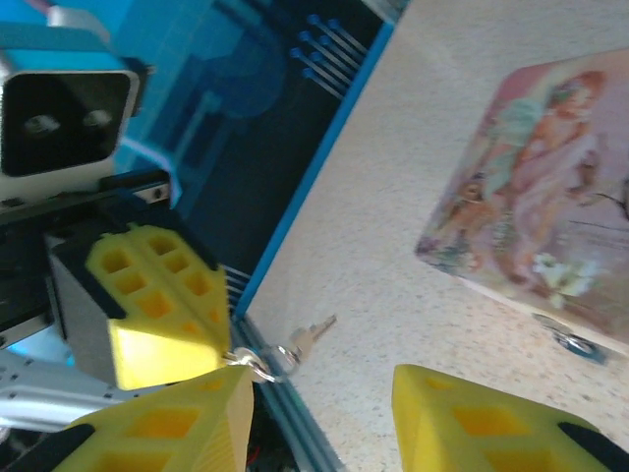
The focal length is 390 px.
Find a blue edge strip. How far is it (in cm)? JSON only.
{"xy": [380, 41], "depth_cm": 81.0}
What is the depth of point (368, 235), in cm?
53.5
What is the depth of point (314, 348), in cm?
52.6
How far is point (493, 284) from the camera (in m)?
0.251
